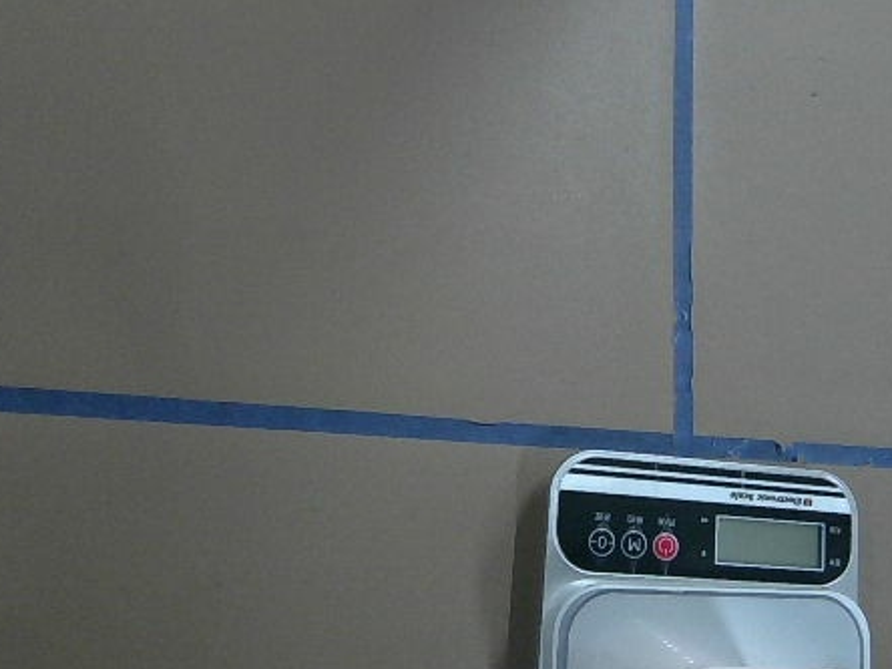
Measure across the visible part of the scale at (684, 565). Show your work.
Real span ≈ 14.7 cm
Edges: (538, 647), (869, 668)
Apparent span = √((869 − 538)² + (668 − 647)²) = 332 px
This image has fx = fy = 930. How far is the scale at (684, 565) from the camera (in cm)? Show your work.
Depth = focal length × real span / apparent span = 930 × 14.7 / 332 = 41.2 cm
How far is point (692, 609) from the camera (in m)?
0.39
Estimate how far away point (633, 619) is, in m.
0.38
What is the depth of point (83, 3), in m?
0.39
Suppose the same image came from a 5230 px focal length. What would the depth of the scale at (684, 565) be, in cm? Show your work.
Depth = focal length × real span / apparent span = 5230 × 14.7 / 332 = 231.6 cm
